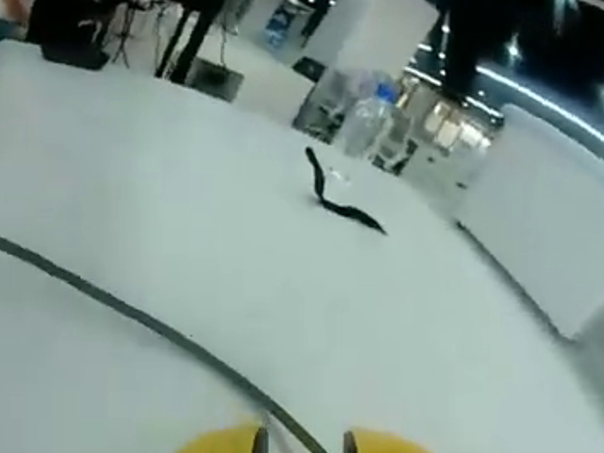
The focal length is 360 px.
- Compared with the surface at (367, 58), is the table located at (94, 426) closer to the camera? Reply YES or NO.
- YES
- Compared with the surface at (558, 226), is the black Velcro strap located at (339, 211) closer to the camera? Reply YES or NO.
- YES
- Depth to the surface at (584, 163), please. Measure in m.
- approximately 0.459 metres
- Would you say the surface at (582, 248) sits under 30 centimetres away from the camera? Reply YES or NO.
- NO
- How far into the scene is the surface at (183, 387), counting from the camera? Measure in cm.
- approximately 12.3 centimetres
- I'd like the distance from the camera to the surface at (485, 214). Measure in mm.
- approximately 639 millimetres
